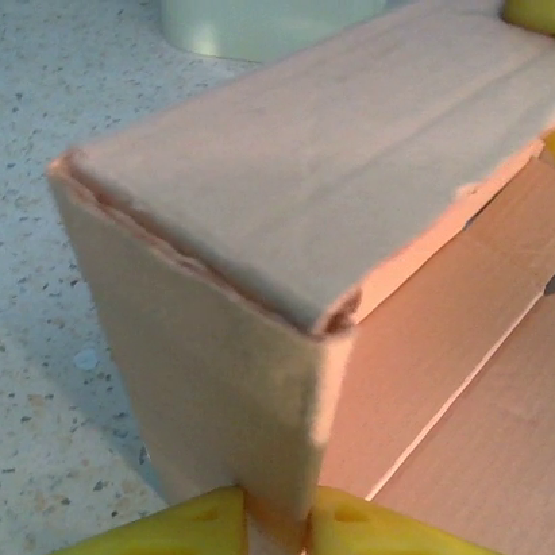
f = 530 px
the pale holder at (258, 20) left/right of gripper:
left
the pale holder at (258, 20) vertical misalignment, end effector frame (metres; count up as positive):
0.089
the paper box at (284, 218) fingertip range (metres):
0.062
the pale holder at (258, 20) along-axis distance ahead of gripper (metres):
0.240
